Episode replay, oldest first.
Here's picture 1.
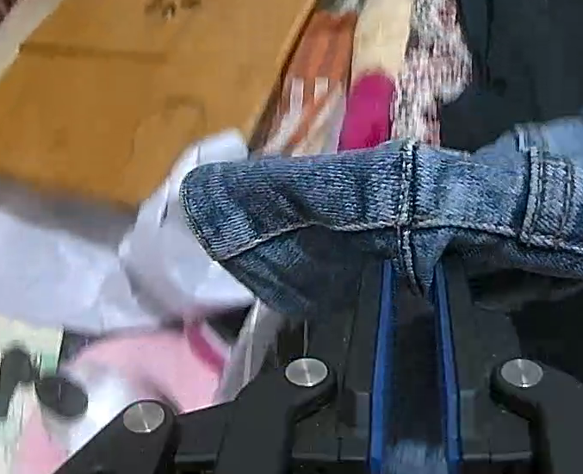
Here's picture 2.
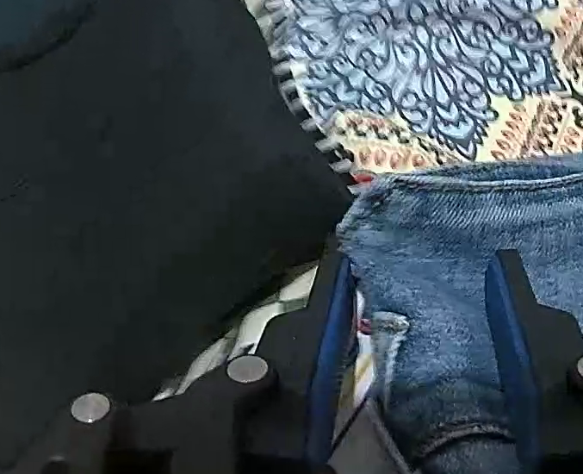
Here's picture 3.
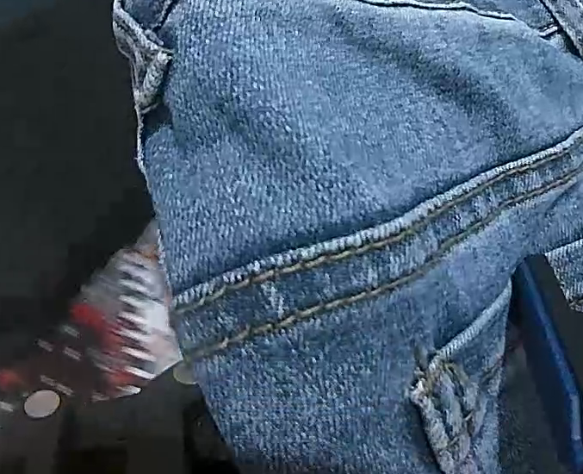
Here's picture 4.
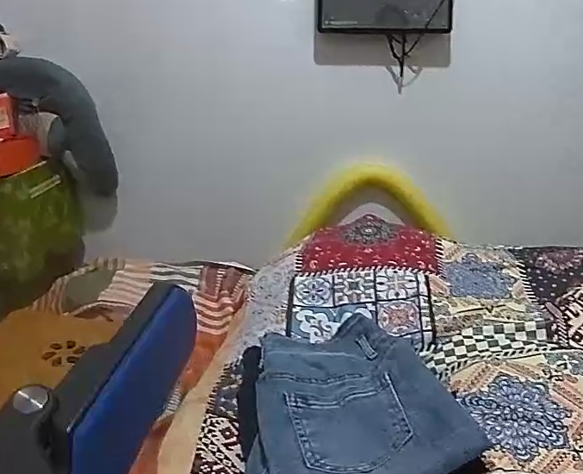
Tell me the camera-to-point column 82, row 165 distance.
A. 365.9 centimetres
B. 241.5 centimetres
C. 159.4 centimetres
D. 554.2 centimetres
C
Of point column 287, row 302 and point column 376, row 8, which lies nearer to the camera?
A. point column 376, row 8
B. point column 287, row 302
B
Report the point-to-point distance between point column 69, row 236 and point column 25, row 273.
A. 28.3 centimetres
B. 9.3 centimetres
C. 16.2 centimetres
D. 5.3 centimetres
A
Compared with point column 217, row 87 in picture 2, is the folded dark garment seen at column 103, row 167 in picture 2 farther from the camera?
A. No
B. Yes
B
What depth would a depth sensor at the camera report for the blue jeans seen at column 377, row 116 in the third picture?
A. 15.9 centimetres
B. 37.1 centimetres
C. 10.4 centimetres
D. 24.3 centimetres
C
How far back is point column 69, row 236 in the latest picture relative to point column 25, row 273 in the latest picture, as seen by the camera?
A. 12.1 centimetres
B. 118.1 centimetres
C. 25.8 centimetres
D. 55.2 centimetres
C
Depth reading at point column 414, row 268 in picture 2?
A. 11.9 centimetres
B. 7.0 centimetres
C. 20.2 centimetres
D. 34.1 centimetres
A
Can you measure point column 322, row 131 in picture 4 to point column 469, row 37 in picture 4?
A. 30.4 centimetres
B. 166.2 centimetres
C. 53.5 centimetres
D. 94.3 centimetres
C
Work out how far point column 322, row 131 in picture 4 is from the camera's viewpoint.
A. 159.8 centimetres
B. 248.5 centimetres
A
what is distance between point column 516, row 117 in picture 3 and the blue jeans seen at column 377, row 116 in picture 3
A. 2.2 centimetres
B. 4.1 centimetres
B
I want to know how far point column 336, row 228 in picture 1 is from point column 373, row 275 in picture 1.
1.9 centimetres
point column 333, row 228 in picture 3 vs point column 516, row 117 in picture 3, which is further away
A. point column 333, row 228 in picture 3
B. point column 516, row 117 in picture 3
B
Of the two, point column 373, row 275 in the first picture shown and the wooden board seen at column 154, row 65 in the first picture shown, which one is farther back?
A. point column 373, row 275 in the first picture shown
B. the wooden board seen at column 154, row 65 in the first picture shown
B
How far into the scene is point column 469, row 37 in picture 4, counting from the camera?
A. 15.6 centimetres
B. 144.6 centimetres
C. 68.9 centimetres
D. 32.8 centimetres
B
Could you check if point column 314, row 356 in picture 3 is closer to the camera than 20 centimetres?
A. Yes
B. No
A
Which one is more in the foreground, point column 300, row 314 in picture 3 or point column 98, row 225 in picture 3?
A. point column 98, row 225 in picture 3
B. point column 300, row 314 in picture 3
B
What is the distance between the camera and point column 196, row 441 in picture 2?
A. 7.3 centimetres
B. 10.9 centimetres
A
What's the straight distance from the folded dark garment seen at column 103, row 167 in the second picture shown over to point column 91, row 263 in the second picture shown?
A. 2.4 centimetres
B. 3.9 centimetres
B
